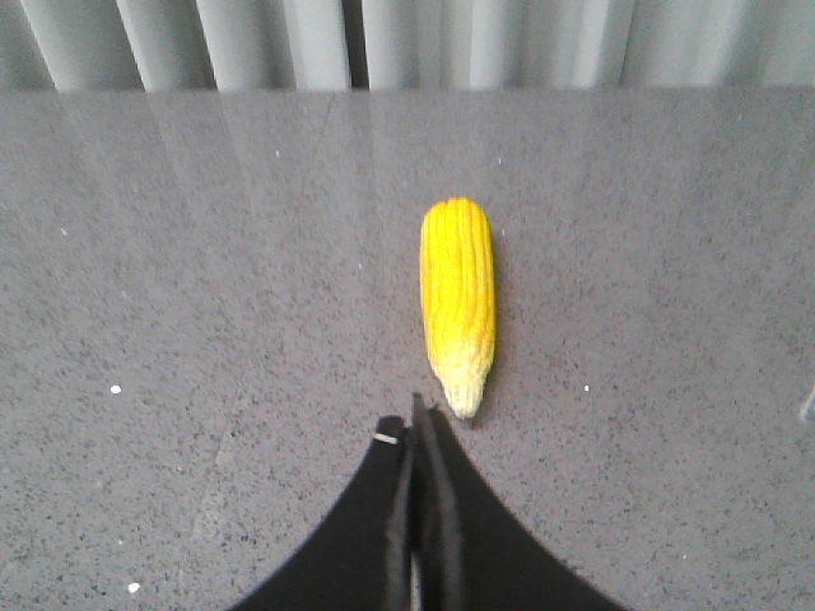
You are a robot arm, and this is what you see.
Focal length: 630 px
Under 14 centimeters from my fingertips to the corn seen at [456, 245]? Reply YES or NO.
NO.
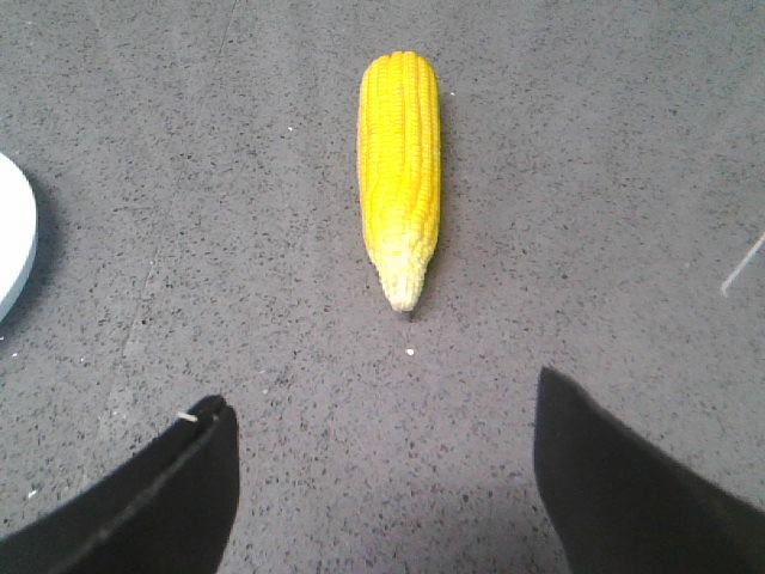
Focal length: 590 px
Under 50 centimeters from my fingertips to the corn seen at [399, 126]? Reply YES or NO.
YES.
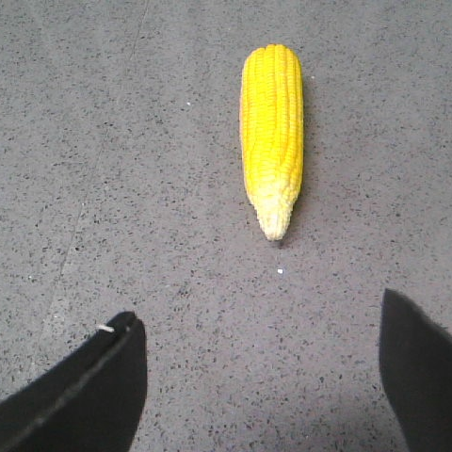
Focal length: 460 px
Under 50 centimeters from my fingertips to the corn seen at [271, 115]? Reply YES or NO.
YES.
